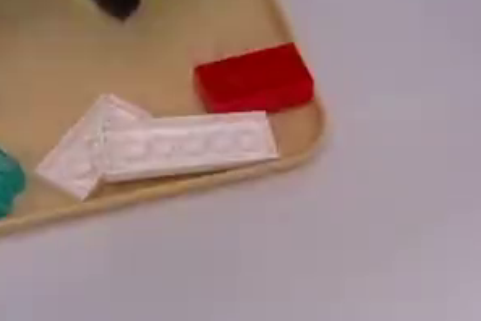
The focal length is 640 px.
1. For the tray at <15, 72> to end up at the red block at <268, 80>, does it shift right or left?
right
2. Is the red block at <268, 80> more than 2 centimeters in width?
yes
